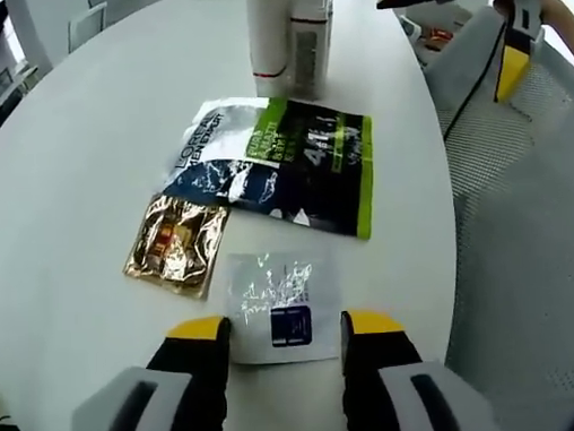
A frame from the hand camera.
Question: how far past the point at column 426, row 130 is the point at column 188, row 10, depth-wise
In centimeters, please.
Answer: 26.4

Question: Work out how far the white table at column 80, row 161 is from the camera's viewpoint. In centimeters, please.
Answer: 18.0

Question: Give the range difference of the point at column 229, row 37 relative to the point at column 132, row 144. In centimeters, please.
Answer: 11.4

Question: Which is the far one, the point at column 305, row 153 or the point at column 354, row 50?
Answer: point at column 354, row 50

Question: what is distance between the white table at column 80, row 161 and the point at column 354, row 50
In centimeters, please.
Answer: 38.1

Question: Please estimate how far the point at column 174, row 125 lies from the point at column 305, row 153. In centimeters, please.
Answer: 12.7

